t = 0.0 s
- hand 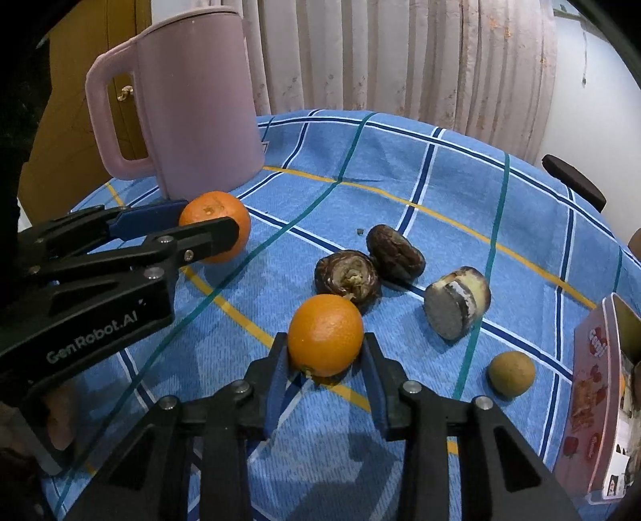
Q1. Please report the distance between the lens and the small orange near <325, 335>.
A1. about 0.100 metres

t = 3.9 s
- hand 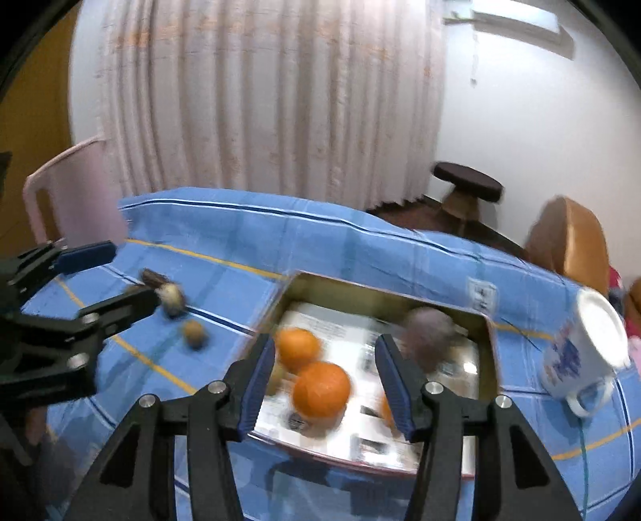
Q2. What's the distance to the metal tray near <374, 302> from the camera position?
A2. about 0.225 metres

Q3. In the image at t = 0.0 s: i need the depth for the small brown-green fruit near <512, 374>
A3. about 0.092 metres

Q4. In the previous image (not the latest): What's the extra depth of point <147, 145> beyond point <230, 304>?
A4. about 0.042 metres

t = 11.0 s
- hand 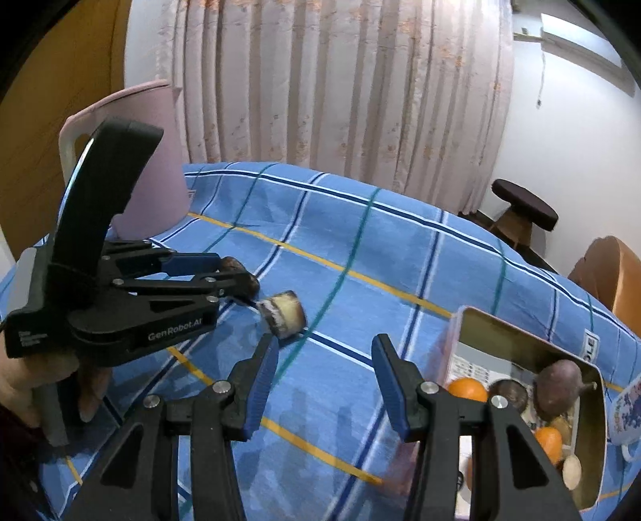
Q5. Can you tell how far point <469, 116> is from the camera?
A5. about 1.252 metres

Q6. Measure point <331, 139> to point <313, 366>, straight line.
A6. about 1.073 metres

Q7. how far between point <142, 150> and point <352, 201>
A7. about 0.216 metres

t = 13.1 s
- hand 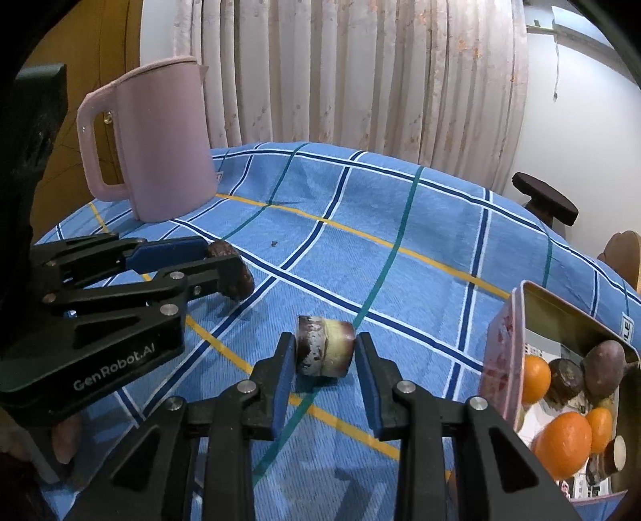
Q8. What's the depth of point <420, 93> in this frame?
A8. about 0.863 metres

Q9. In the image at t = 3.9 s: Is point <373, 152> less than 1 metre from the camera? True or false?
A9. false

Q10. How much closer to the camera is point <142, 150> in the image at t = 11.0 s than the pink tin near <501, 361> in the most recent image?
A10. 0.044 metres

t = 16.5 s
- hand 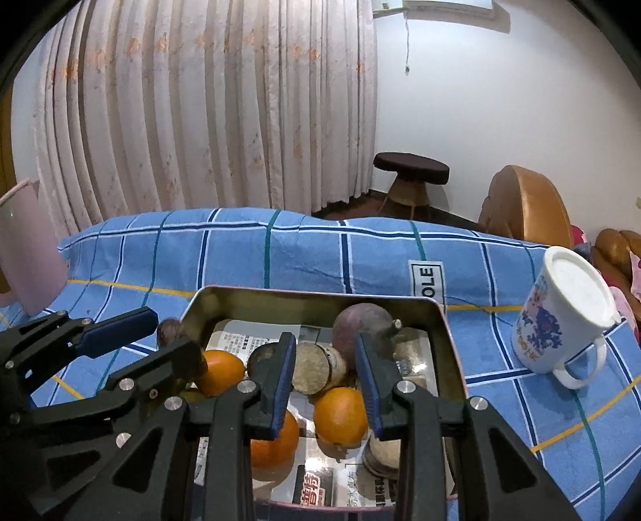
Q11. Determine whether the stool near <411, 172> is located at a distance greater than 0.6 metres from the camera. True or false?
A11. true

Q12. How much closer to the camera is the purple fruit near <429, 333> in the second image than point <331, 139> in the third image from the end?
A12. 0.816 metres

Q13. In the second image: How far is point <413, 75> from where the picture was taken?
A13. about 1.295 metres

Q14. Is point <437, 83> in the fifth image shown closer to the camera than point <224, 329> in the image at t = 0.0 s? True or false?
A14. false

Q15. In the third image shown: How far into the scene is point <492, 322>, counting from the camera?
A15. about 0.157 metres

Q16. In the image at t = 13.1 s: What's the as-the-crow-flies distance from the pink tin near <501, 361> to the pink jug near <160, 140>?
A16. about 0.376 metres

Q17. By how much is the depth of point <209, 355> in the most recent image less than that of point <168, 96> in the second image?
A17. 0.451 metres

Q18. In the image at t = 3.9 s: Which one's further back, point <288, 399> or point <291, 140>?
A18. point <291, 140>

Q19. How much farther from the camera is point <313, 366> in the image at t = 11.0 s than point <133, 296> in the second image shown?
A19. 0.067 metres

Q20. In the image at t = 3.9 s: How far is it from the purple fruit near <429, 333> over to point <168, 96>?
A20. about 1.081 metres

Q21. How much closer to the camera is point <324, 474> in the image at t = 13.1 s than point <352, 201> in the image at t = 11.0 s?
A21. 0.163 metres

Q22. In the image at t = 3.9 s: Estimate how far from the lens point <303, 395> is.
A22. about 0.143 metres

